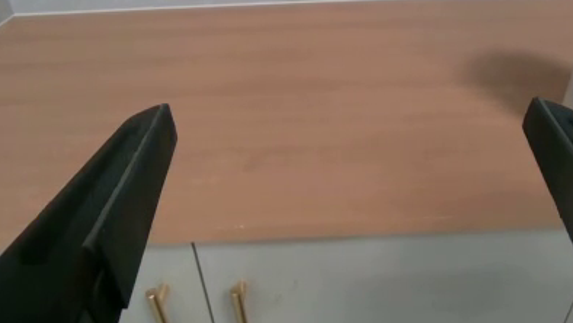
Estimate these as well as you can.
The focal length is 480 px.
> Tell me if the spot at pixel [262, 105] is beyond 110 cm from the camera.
nope
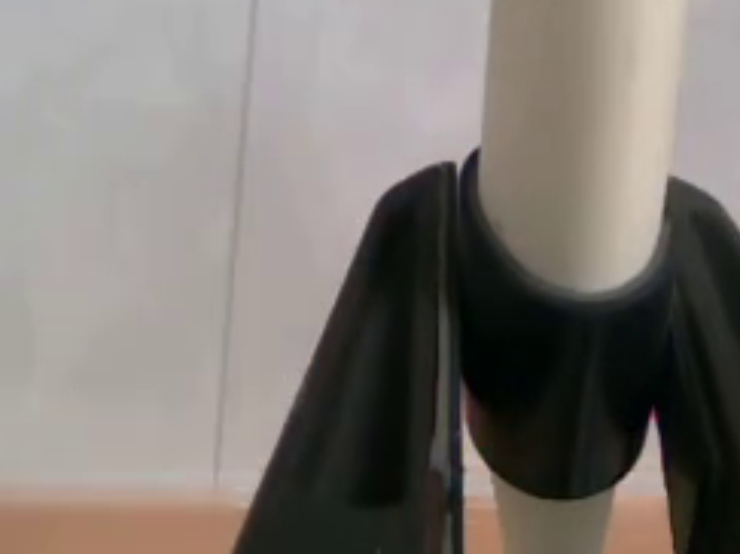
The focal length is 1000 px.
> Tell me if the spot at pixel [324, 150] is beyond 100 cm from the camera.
nope
